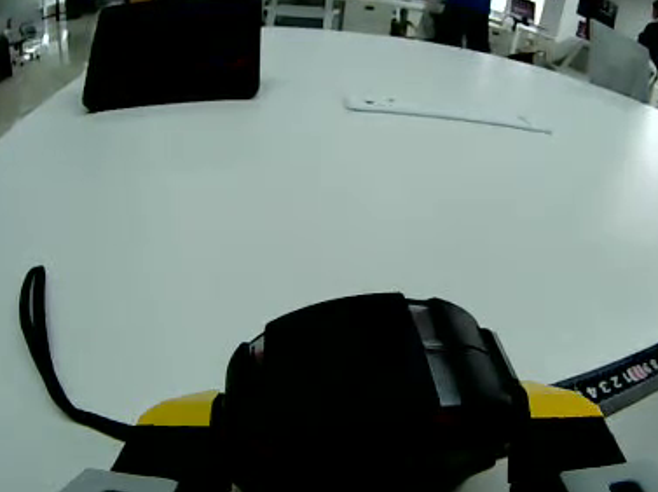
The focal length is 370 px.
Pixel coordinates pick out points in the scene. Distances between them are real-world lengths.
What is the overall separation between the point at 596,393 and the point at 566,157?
1.096 feet

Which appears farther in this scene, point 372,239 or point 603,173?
point 603,173

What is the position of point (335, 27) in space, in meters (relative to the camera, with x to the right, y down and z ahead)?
(0.004, -1.746, 2.618)

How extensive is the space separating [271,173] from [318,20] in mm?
2645

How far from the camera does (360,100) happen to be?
0.424m

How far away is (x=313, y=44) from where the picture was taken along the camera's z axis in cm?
67.1

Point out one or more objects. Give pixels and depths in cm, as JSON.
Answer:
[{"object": "case", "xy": [365, 402], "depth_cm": 6.8}]

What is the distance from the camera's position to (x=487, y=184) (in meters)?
0.301

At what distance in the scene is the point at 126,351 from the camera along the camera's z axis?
0.158 meters

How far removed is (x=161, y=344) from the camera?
16.4 centimetres

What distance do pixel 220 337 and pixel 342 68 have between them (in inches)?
19.60

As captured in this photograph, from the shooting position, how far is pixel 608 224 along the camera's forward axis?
27.0cm

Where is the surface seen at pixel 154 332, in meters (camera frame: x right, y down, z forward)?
(-0.088, 0.044, 0.168)

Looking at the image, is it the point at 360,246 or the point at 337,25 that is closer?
the point at 360,246

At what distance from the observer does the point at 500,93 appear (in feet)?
1.806

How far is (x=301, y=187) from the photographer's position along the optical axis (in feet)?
0.892

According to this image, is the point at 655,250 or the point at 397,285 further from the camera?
the point at 655,250

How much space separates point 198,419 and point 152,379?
0.258 ft
